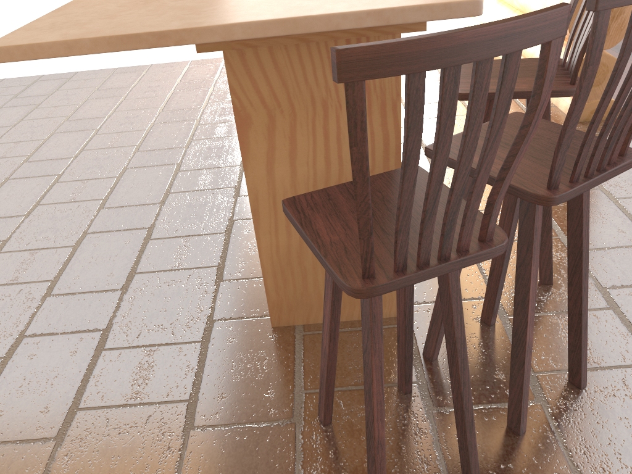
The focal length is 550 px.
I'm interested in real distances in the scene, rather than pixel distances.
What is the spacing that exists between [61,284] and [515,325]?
2090 mm

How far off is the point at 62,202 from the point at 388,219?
2.74 metres

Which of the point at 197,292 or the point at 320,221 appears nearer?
the point at 320,221

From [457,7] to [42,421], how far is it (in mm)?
1883

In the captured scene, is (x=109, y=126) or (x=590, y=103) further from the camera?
(x=109, y=126)

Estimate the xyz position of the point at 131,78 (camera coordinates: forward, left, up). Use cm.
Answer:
(558, 188, 161)

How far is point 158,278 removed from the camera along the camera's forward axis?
2614mm

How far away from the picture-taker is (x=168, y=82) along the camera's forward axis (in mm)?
5346

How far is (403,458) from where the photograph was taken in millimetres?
1693

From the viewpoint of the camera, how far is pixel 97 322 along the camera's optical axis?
7.79 feet

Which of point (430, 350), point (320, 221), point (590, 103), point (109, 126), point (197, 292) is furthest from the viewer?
point (109, 126)

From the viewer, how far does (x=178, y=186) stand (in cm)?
342

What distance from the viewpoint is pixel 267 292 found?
7.06 ft

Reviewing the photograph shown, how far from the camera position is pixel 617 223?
2.66 metres

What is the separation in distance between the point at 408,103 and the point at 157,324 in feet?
5.91

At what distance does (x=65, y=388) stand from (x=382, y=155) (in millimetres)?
1461

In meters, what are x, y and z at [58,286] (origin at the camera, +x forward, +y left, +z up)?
(2.63, 1.24, -0.24)

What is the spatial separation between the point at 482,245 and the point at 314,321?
1.21 metres

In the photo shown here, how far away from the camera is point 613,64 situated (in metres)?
3.49

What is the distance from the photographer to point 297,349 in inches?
84.0

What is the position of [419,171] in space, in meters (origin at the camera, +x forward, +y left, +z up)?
(1.44, -0.27, 0.17)

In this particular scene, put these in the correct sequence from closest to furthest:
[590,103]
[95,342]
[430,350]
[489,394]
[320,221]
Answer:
[320,221] → [489,394] → [430,350] → [95,342] → [590,103]

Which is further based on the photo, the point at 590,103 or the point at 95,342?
the point at 590,103
